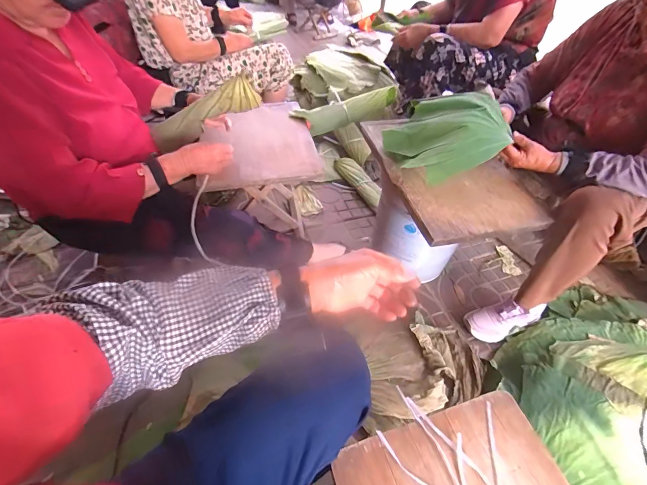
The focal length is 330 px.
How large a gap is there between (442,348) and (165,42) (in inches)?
51.97

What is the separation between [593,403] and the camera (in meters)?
0.75

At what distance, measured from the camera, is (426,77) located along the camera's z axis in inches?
50.77

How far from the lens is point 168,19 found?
3.476ft

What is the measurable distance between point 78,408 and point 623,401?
1030 mm

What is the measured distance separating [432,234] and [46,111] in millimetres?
741

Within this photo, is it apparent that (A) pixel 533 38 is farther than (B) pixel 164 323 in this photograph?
Yes

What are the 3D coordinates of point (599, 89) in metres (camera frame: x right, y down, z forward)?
(0.645, -0.358, 0.772)

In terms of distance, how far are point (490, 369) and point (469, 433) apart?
38.0 centimetres

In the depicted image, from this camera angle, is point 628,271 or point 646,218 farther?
point 628,271

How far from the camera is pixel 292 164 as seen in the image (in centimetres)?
90.3

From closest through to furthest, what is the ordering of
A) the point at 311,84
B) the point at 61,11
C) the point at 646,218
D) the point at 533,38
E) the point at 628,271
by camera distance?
1. the point at 61,11
2. the point at 646,218
3. the point at 628,271
4. the point at 533,38
5. the point at 311,84

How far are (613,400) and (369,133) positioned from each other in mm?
874

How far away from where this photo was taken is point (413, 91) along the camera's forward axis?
1.34 meters

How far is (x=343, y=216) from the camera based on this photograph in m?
1.29

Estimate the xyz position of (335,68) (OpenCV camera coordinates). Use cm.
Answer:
(5.3, -79.8, 151.6)

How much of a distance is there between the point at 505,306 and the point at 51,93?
3.736ft

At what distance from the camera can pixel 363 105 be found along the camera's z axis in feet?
3.38

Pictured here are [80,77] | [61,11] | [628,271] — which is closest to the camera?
[61,11]

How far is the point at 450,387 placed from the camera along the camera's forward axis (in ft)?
2.69

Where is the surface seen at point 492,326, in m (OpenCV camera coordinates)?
(0.481, 0.238, 0.942)

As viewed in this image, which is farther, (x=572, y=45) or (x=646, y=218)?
(x=572, y=45)

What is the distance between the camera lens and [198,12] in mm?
1187
